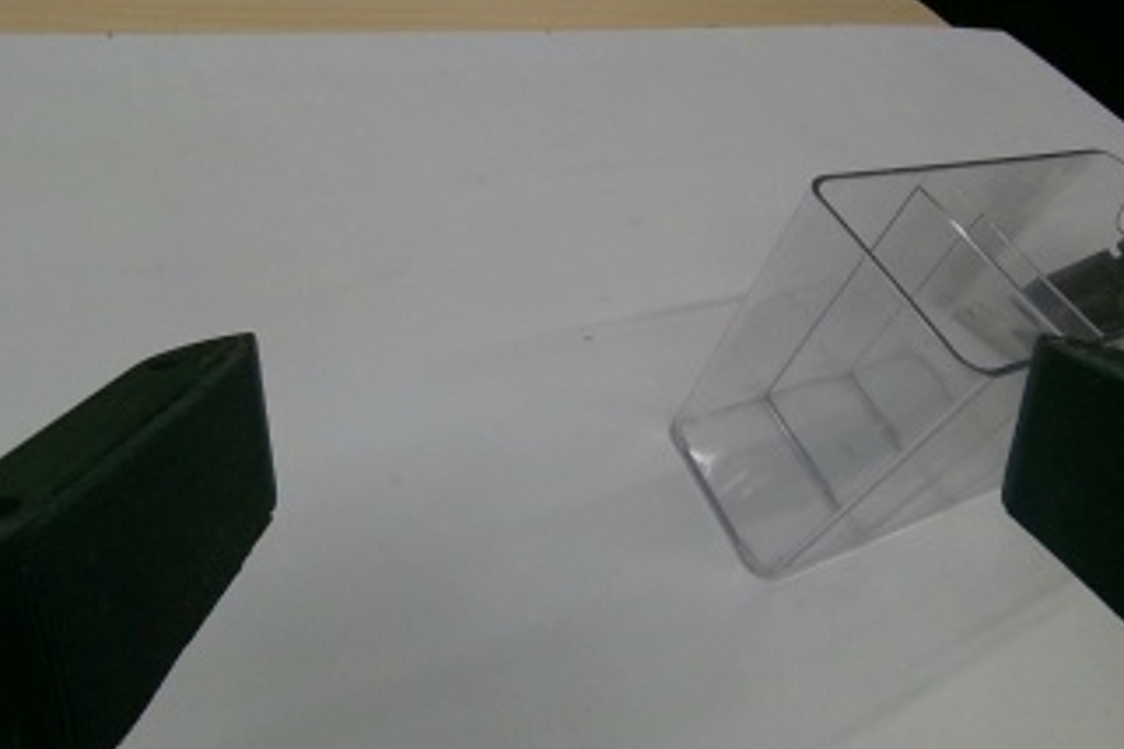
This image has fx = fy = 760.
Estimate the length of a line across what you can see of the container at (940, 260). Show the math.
Real size ≈ 15.2 cm
Opposite edges: (683, 456), (1118, 216)
Size in pixels = √((1118 - 683)² + (456 - 216)²) = 497 px
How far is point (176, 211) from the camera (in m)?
0.26
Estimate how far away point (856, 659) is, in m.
0.22
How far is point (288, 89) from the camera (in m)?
0.31
